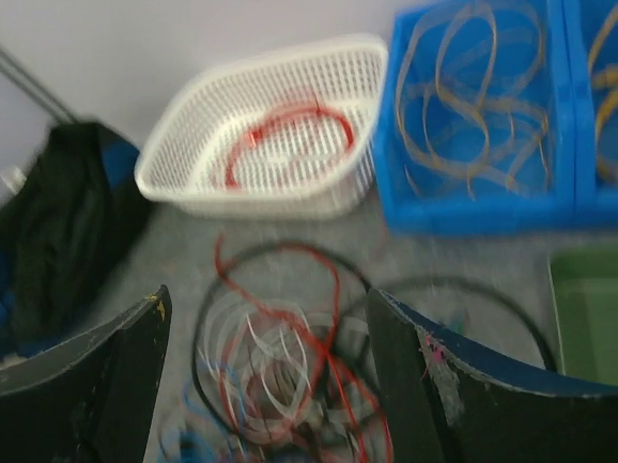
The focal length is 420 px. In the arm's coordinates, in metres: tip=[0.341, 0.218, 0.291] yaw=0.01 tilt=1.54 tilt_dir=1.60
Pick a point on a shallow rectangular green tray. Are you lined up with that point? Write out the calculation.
Shallow rectangular green tray: at (583, 274)
Going straight down, the gripper lands at: (431, 450)
Gap right in the picture ≈ 0.148 m
Gap up in the picture ≈ 0.107 m
Picture right, in the arm's axes = (cos(yaw), sin(yaw)) = (cos(0.01), sin(0.01)) = (1.000, 0.010)
Picture up, in the arm's axes = (-sin(yaw), cos(yaw)) = (-0.010, 1.000)
Move = gap right × picture right + gap up × picture up = 0.148 × (1.000, 0.010) + 0.107 × (-0.010, 1.000) = (0.147, 0.108) m
Goal = tip + move = (0.341, 0.218) + (0.147, 0.108) = (0.488, 0.326) m
Distance to move = √(0.147² + 0.108²) = 0.182 m
Lined up (within 0.02 m)? 0.182 ≥ 0.02, so no
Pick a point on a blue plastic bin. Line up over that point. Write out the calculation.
Blue plastic bin: at (497, 210)
Going straight down, the gripper lands at: (431, 450)
Gap right in the picture ≈ 0.108 m
Gap up in the picture ≈ 0.170 m
Picture right, in the arm's axes = (cos(yaw), sin(yaw)) = (cos(0.01), sin(0.01)) = (1.000, 0.010)
Picture up, in the arm's axes = (-sin(yaw), cos(yaw)) = (-0.010, 1.000)
Move = gap right × picture right + gap up × picture up = 0.108 × (1.000, 0.010) + 0.170 × (-0.010, 1.000) = (0.106, 0.171) m
Goal = tip + move = (0.341, 0.218) + (0.106, 0.171) = (0.447, 0.389) m
Distance to move = √(0.106² + 0.171²) = 0.201 m
Lined up before the move (within 0.02 m)? 0.201 ≥ 0.02, so no
